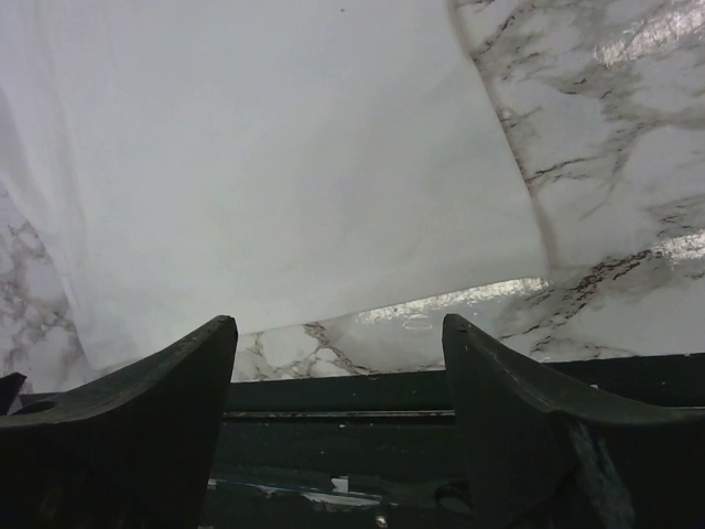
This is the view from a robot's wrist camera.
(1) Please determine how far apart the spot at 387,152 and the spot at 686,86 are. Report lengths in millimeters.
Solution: around 135 mm
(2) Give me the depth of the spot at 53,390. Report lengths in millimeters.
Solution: around 587 mm
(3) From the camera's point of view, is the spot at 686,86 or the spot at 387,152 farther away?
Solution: the spot at 387,152
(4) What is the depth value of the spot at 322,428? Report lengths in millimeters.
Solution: around 328 mm
